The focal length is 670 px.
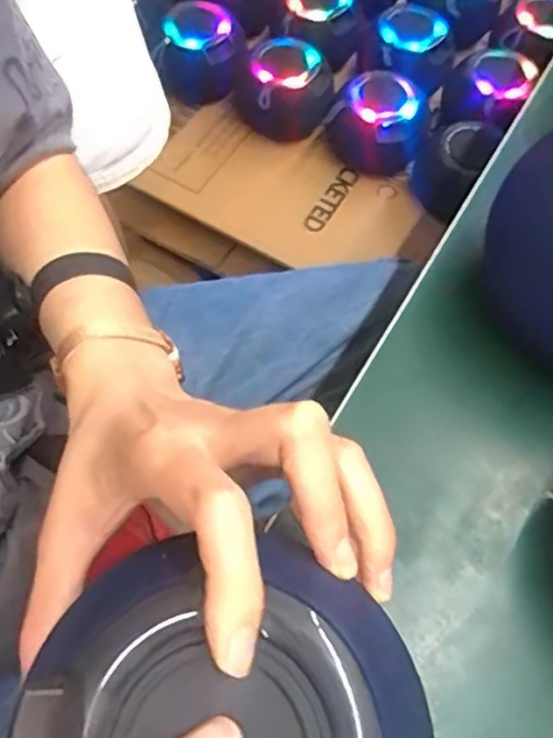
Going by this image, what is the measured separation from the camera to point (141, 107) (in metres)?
0.62

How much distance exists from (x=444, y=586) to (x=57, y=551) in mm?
167

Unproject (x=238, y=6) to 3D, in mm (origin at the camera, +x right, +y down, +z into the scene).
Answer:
(-54, -518, 939)

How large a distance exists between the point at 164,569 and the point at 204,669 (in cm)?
3.4

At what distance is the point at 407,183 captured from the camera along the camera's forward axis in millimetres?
880

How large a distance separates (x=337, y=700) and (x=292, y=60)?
32.72 inches

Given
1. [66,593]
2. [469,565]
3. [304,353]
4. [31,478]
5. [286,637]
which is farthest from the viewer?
[304,353]

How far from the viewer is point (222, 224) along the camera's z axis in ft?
2.88

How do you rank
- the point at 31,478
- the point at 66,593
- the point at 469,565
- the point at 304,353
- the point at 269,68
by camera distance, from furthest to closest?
the point at 269,68 > the point at 304,353 > the point at 31,478 > the point at 469,565 > the point at 66,593

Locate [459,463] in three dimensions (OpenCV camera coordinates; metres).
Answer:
(0.088, 0.045, 0.329)

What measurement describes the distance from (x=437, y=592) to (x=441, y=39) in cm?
80.2

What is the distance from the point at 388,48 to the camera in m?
0.87

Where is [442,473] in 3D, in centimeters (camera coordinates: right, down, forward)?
(7.9, 4.9, 32.5)

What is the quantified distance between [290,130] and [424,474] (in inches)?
26.69

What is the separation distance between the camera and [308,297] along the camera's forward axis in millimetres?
607

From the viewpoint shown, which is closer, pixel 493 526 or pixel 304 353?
pixel 493 526

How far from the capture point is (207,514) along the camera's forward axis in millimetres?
205

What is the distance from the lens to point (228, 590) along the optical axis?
19.6 cm

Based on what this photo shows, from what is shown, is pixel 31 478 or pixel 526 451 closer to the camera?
pixel 526 451

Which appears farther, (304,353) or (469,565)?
(304,353)

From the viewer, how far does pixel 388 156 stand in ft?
2.78

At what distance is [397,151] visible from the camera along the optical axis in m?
0.84

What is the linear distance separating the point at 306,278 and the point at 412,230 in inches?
12.18
